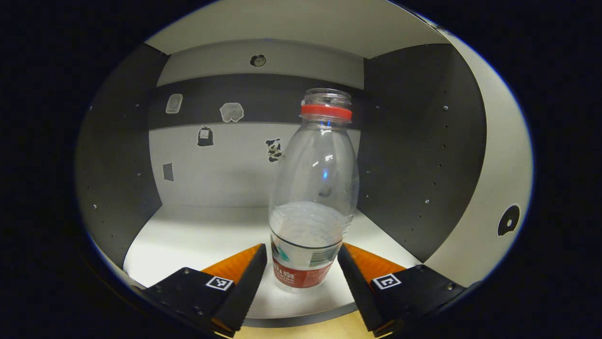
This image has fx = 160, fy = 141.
### What's the camera depth reading for the white shelf located at x=187, y=237, in cm? Just the number.
19.3

### Compute the depth of the bottle located at x=312, y=189 in camera coordinates. Report lengths in cm. Just the number.
8.9

### Is it the case that the spot at x=394, y=179 is closer to the camera than the spot at x=312, y=175?
no

### Find the real distance, not the image one, between the bottle located at x=312, y=189 and the white shelf located at x=187, y=237. Report lengths in cm. Just the number.
26.7

